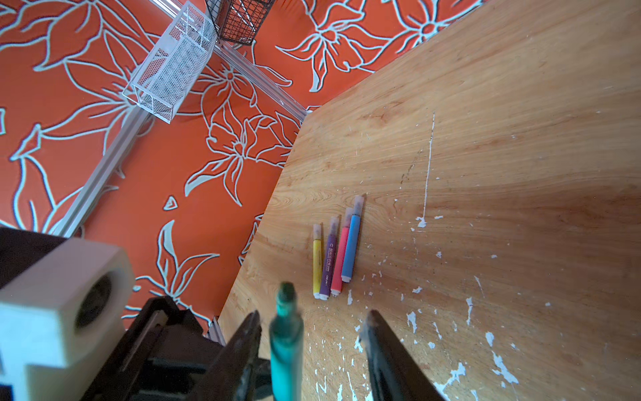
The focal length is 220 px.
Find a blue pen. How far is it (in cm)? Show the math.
Position in the image: (355, 226)
Opposite edges: (345, 282), (359, 195)
Apparent span = √((359 - 345)² + (282 - 195)²) = 88 px
Actual span ≈ 13.6 cm
Distance from the camera = focal length · actual span / apparent span = 220 · 13.6 / 88 = 34.0 cm
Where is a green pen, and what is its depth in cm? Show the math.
Position in the image: (290, 382)
Opposite edges: (269, 341), (302, 341)
Apparent span = 302 - 269 = 33 px
Actual span ≈ 1.4 cm
Distance from the camera = focal length · actual span / apparent span = 220 · 1.4 / 33 = 9.3 cm
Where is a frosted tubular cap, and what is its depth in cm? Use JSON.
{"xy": [359, 199], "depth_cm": 38.7}
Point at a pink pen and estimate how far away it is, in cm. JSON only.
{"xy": [337, 281], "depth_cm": 33.9}
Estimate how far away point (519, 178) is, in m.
0.223
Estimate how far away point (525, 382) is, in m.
0.165
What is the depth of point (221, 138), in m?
0.738
